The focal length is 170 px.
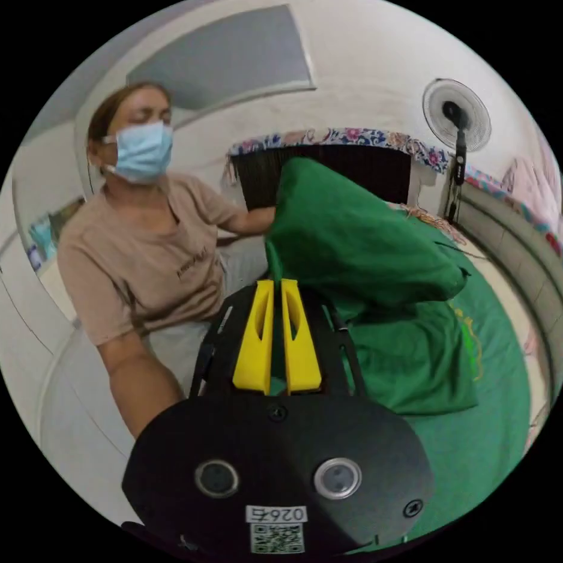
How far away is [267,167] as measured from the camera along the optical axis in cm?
158.7

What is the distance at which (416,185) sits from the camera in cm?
140.3

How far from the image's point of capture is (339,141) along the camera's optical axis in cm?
131.2

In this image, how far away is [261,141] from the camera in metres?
1.426

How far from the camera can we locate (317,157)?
1448 millimetres

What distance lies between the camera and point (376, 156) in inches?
51.88

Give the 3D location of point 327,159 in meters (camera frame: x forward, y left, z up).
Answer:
(1.443, -0.470, 1.255)

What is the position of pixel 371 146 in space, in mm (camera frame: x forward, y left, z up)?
(1272, -930, 1393)

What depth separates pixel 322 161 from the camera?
146.6 centimetres

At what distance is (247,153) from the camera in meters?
1.510

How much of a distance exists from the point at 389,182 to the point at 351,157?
1.683 ft

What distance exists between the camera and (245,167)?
5.263 feet

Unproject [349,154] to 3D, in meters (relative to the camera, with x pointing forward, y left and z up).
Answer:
(1.372, -0.690, 1.302)
